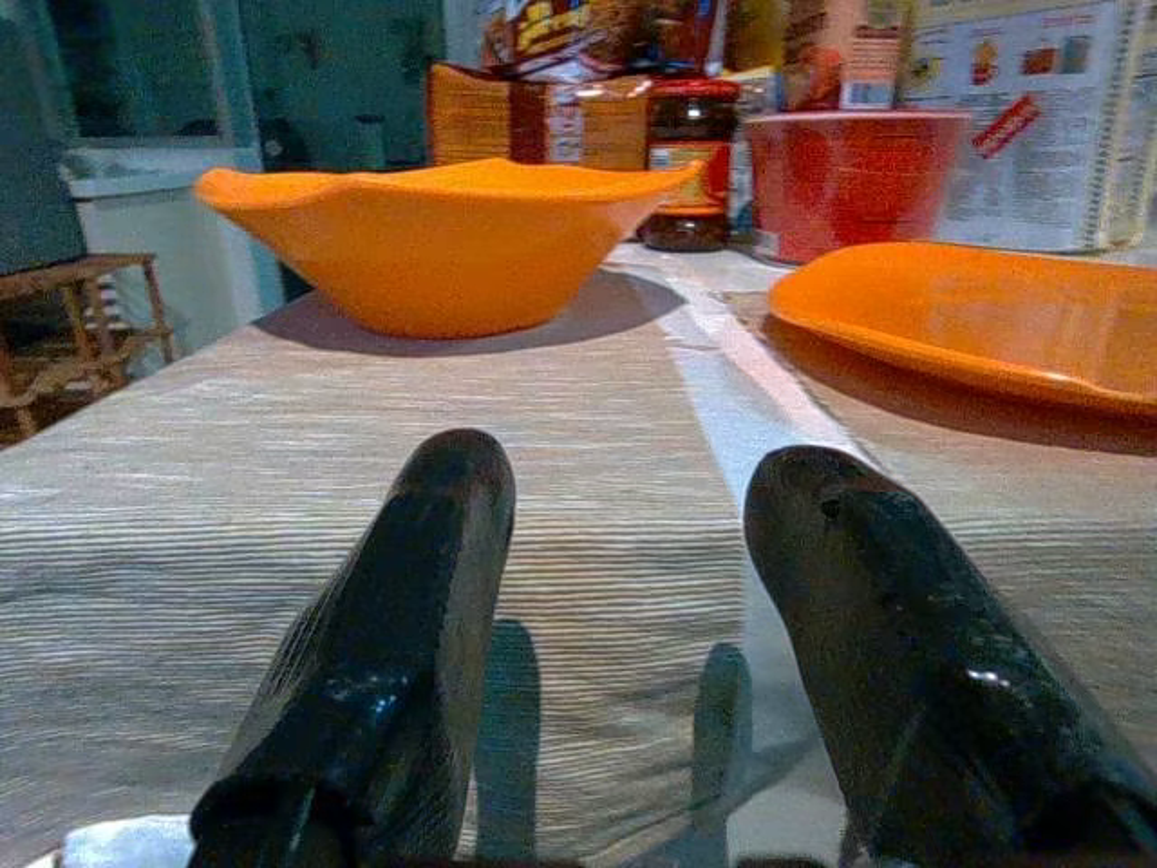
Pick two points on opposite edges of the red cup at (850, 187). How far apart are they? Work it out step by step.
Physical size ≈ 10.6 cm
Edges: (754, 187), (946, 187)
Size in pixels = 946 - 754 = 192 px
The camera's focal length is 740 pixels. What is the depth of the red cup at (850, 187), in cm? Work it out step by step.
Distance from the camera = focal length × physical size / size in pixels = 740 × 10.6 / 192 = 40.9 cm
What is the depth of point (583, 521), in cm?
14.4
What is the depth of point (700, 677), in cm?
14.8
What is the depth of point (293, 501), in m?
0.153
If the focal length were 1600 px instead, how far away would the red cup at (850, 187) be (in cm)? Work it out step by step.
Distance from the camera = focal length × physical size / size in pixels = 1600 × 10.6 / 192 = 88.3 cm
